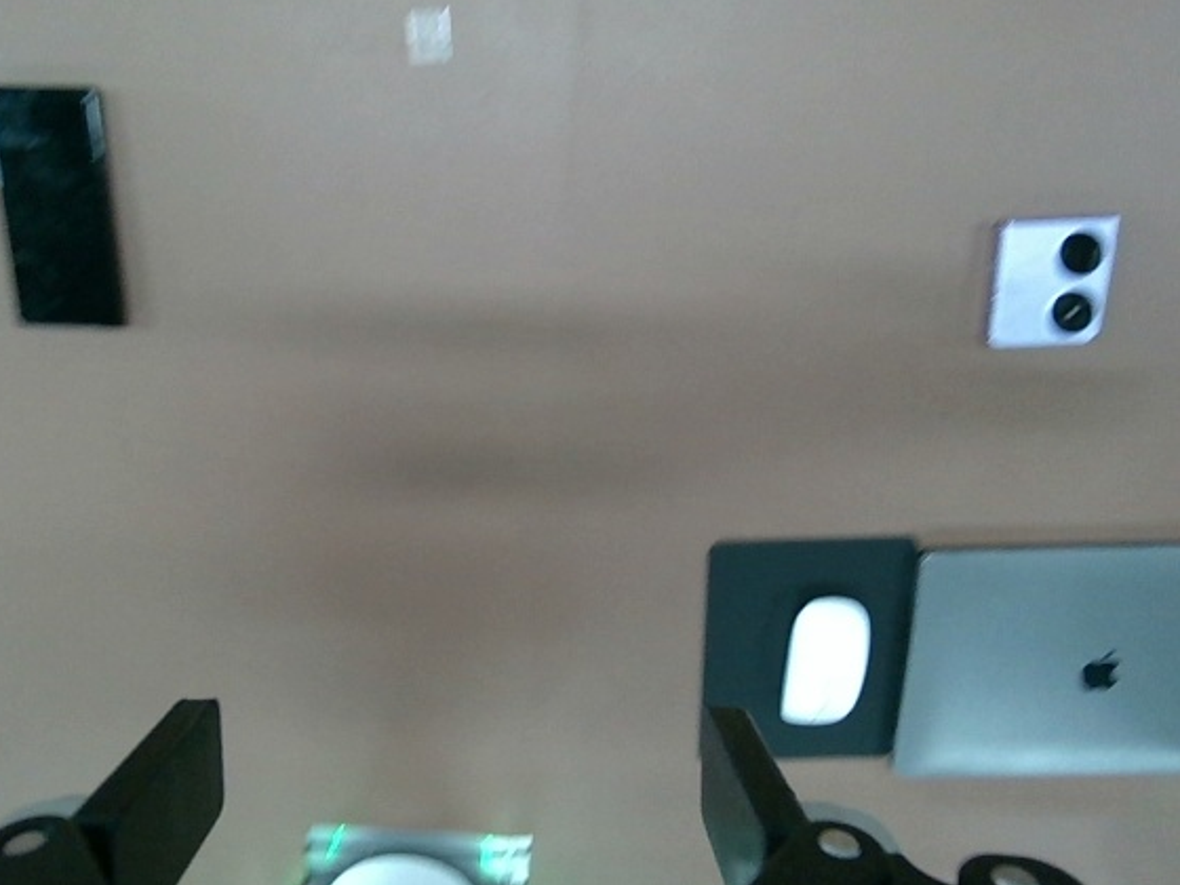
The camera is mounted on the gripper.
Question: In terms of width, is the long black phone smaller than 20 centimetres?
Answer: Yes

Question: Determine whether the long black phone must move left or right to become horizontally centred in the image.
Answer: Right

